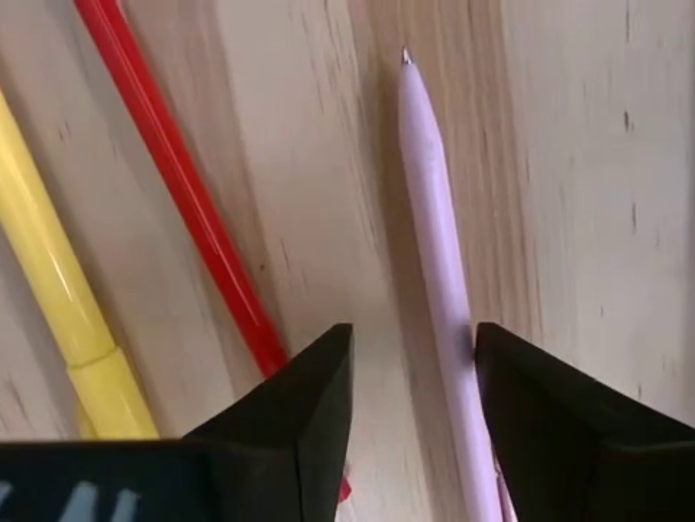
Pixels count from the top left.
The distance from the camera to the pale pink pen located at (437,247) is 0.10 m.
Measured from the camera, the yellow pen located at (19,218) is 0.10 m away.
Out of the thin red stick located at (188,187) and pixel (336,456), closest to the camera is pixel (336,456).
